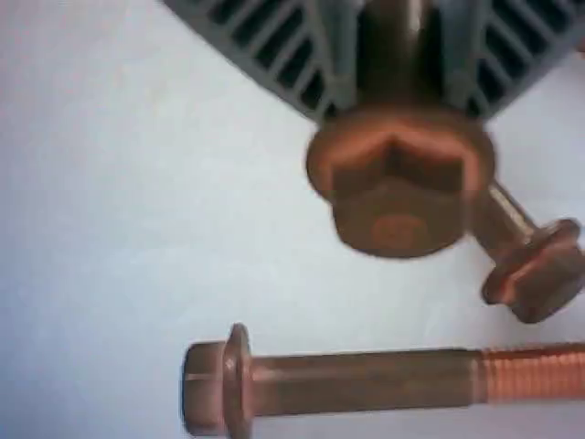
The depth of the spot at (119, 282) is 19.7 centimetres.
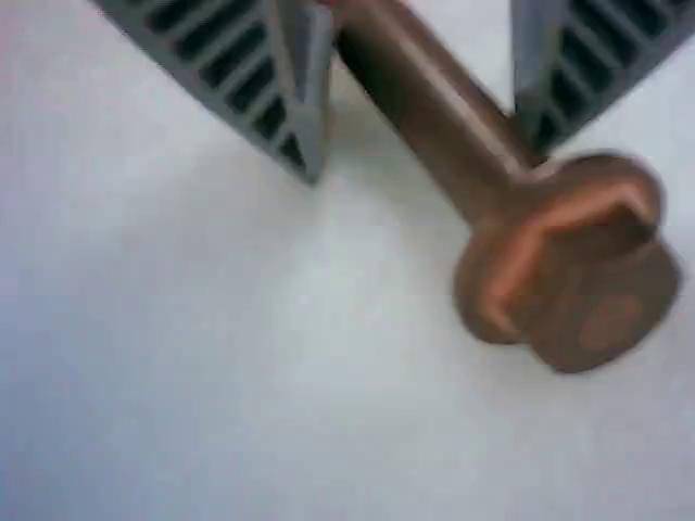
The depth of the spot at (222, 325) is 14.5 centimetres.
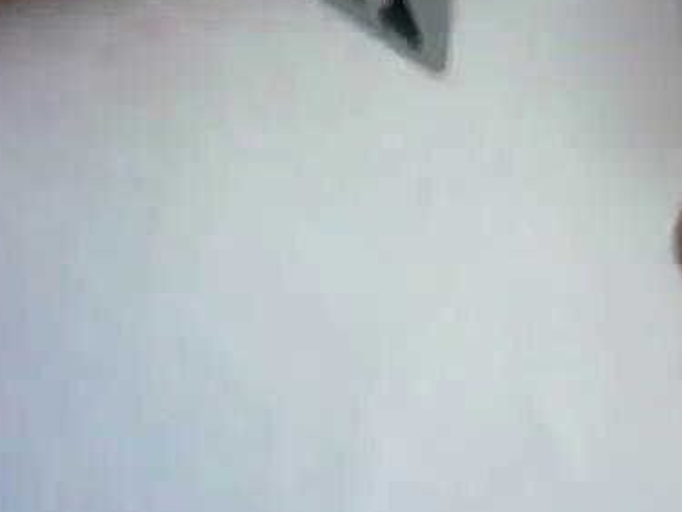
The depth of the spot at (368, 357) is 17.9 centimetres.
